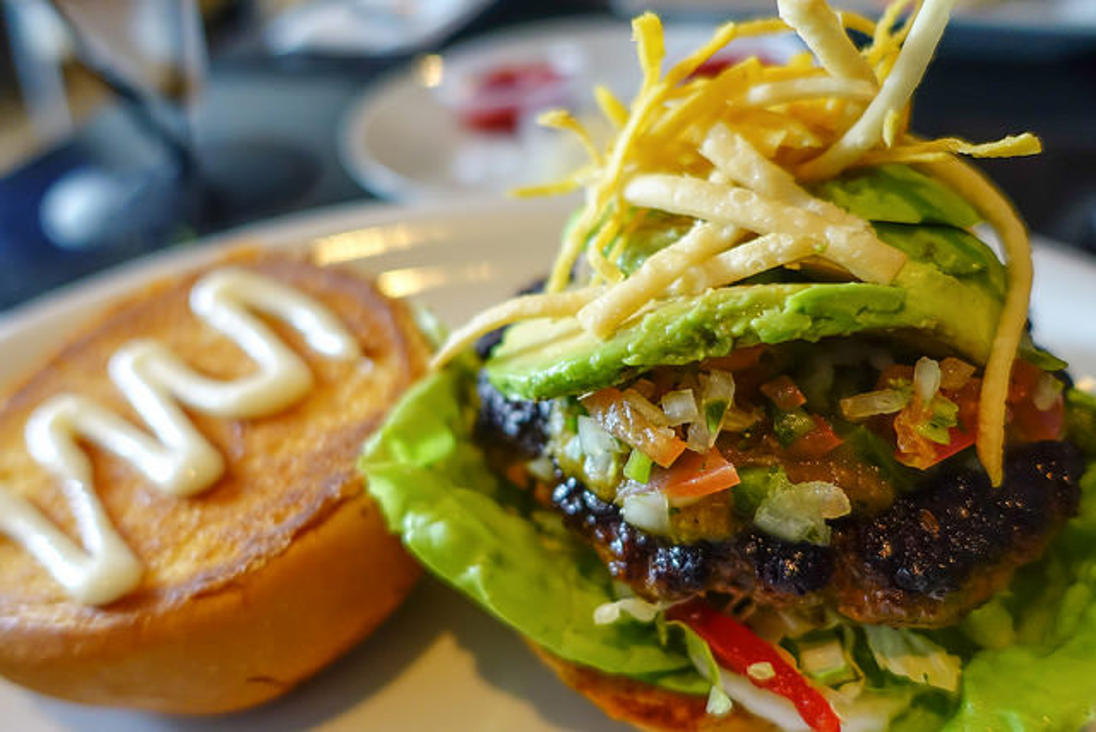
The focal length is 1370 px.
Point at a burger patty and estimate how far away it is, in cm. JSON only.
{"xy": [860, 556], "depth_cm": 24.0}
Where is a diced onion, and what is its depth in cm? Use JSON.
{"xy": [802, 511], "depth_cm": 23.9}
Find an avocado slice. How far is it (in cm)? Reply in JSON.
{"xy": [738, 323], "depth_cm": 22.5}
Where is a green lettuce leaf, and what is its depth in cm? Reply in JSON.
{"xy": [502, 537], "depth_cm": 27.3}
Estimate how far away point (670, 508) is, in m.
0.245
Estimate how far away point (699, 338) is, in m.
0.227
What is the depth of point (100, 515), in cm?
27.8
